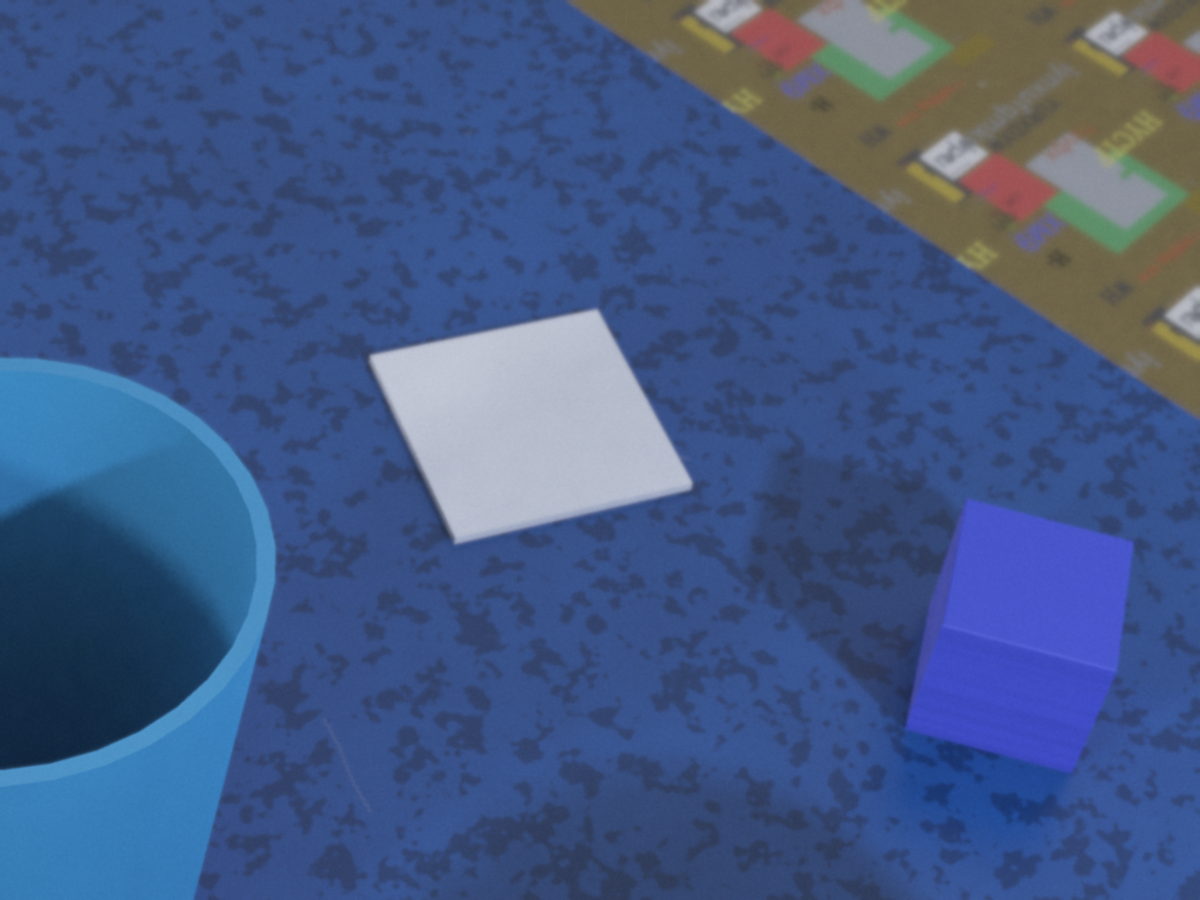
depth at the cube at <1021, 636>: 528 mm
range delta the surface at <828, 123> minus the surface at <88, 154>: 1234 mm
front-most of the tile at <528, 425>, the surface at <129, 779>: The surface at <129, 779>
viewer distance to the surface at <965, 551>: 542 mm
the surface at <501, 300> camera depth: 624 mm
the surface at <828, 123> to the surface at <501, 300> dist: 1278 mm
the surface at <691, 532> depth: 583 mm
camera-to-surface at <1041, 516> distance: 600 mm
